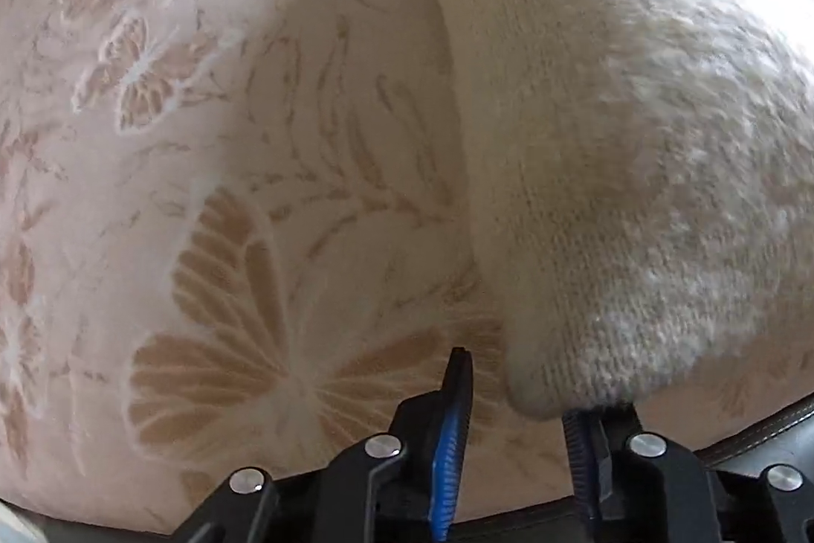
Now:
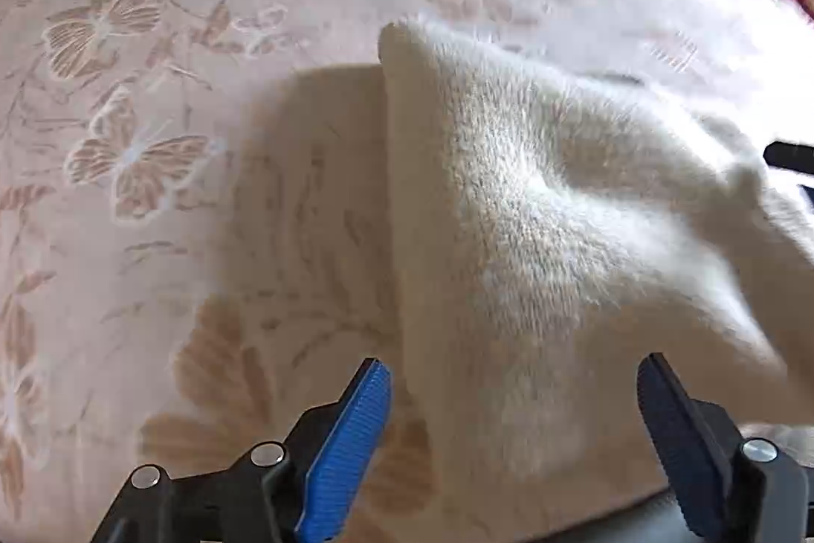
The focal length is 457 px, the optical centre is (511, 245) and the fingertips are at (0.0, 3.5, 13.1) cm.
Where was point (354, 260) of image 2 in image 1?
[387, 128]
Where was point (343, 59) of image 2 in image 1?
out of view
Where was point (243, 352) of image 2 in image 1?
[248, 251]
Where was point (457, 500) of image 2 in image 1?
[529, 428]
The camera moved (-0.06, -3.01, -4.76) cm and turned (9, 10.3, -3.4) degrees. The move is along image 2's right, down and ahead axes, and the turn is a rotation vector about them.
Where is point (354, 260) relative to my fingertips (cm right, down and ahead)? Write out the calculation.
Match in image 1: (387, 128)
Lens distortion: too large to triangulate
Depth by eye ≈ 21.0 cm
Right of the camera ≈ -7.6 cm
Down from the camera ≈ 0.8 cm
From the fingertips = (right, down, depth) - fingertips = (-7.6, 0.8, 21.0) - (0.0, 3.5, 13.1) = (-7.6, -2.7, 7.9) cm
Between the fingers? no
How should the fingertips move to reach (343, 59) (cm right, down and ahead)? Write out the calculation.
Match in image 1: out of view, so can't triangulate
Depth by eye ≈ 28.1 cm
Right of the camera ≈ -11.6 cm
Down from the camera ≈ -12.8 cm
From the fingertips = (right, down, depth) - fingertips = (-11.6, -12.8, 28.1) - (0.0, 3.5, 13.1) = (-11.6, -16.3, 15.0) cm
Between the fingers? no
